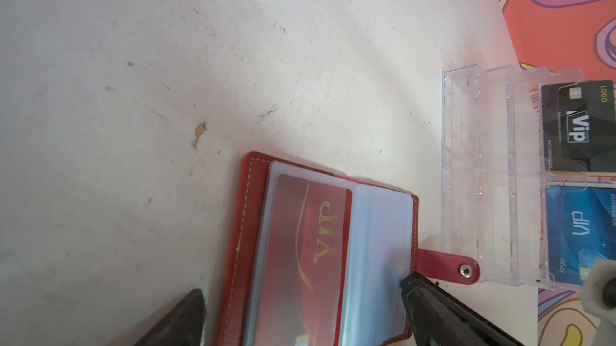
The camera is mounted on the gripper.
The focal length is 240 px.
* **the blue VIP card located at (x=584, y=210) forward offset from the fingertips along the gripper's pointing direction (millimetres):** 121
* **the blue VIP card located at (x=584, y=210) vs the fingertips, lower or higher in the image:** higher
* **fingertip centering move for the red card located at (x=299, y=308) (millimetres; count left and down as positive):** (4, 22)
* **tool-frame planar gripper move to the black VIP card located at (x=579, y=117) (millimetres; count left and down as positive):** (-268, -24)
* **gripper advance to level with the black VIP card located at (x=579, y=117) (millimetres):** 168
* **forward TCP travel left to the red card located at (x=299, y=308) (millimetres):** 15
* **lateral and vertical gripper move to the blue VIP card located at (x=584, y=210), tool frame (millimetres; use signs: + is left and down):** (-261, 46)
